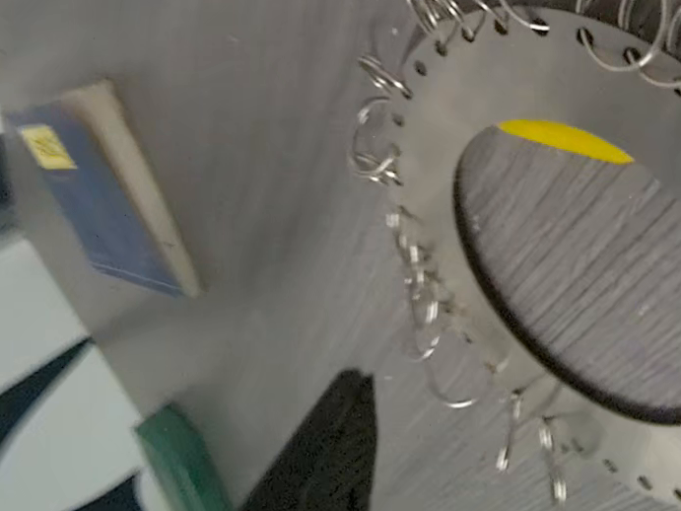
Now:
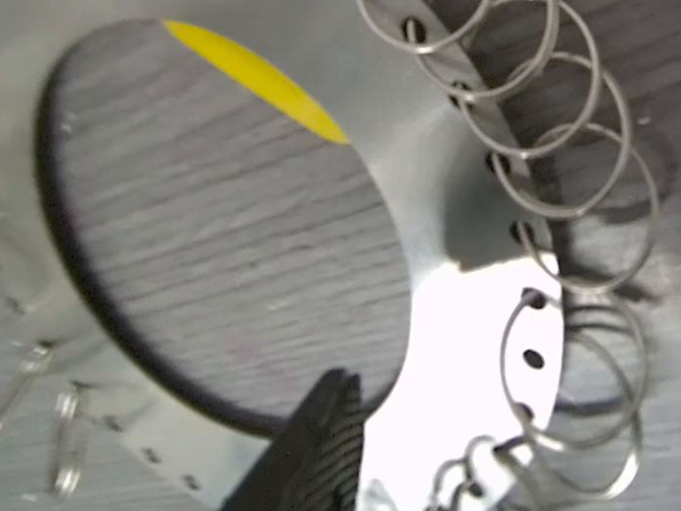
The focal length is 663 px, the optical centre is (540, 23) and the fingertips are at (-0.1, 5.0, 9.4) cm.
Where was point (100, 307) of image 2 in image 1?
[539, 353]
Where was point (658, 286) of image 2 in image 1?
out of view
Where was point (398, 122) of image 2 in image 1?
[653, 126]
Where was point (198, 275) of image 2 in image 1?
[586, 305]
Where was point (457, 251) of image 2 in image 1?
out of view
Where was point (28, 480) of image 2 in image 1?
out of view
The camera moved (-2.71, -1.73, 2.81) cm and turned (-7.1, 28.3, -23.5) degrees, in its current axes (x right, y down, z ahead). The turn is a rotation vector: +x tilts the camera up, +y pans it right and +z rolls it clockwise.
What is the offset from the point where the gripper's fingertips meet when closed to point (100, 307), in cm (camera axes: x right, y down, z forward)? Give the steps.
Same point in image 1: (539, 353)
Lens distortion: small
Without the rotation = (539, 353) rotated by (7.1, -28.3, 23.5) degrees = (59, 203)
Shift in y = 203 - 307 = -104 px
Pixels from centre = 203 - 23 = 180 px
Depth = (focal length * move down - pixels from centre * move ahead) / shift = (663 * (-1.73) - 180 * 2.81) / (-104) = (-1146.99 - 505.8) / (-104) = -1652.79 / (-104) = 15.9 cm
Right of the camera ≈ -10.5 cm
Down from the camera ≈ 6.4 cm
Offset = (right, down, depth) - fingertips = (-10.5, 6.4, 15.9) - (-0.1, 5.0, 9.4) = (-10.4, 1.4, 6.5) cm
Would closing now pinch that exact spot? no
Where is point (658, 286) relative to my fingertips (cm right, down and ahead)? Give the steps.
Same point in image 1: out of view, so can't triangulate
Depth ≈ 10.5 cm
Right of the camera ≈ 1.9 cm
Down from the camera ≈ 3.9 cm
Offset = (right, down, depth) - fingertips = (1.9, 3.9, 10.5) - (-0.1, 5.0, 9.4) = (2.0, -1.1, 1.1) cm
Would closing now pinch that exact spot? maybe
